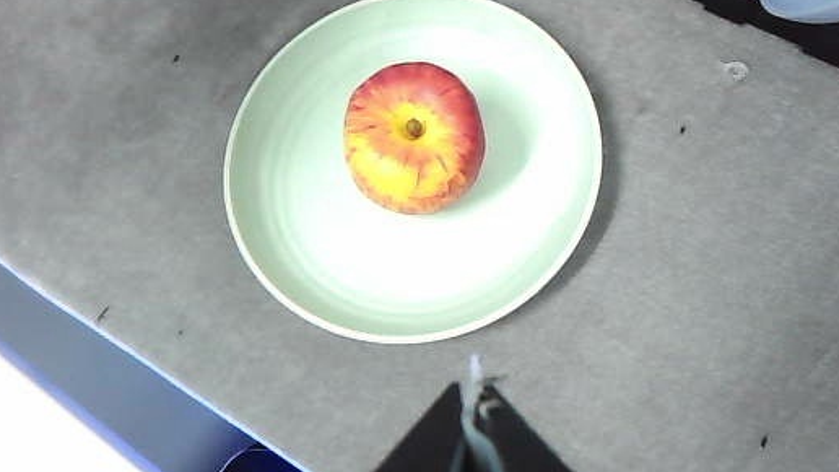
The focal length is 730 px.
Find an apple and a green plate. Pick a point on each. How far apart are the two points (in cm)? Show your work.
Apple: at (415, 137), depth ≈ 34.9 cm
Green plate: at (371, 272), depth ≈ 39.1 cm
Offset in the image plane ≈ 7.0 cm
Depth offset = 39.1 - 34.9 = 4.2 cm
Total distance = √(offset in the image plane² + depth offset²) = √(7.0² + 4.2²) = 8.2 cm
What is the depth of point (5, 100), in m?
0.45
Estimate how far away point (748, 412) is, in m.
0.35
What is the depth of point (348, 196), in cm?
40.6
